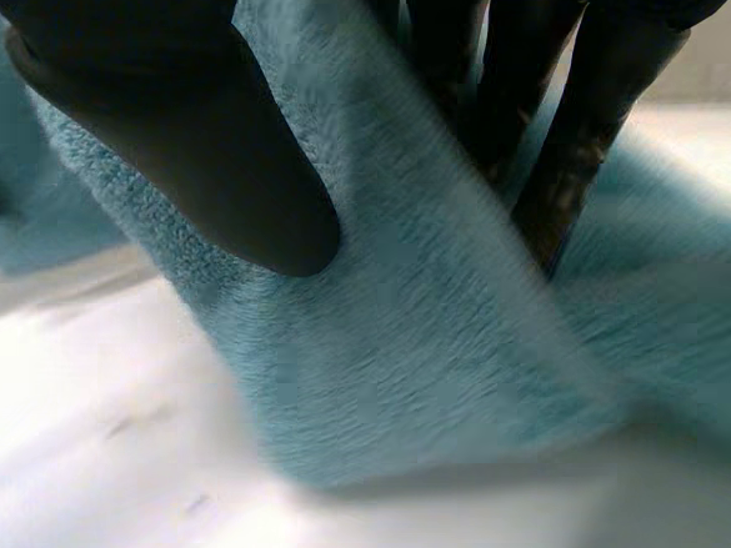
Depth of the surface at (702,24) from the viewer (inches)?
21.5 inches.

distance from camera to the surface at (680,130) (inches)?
20.3 inches.

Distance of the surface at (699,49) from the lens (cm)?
55.6 centimetres.

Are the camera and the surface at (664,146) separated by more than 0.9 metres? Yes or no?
No.

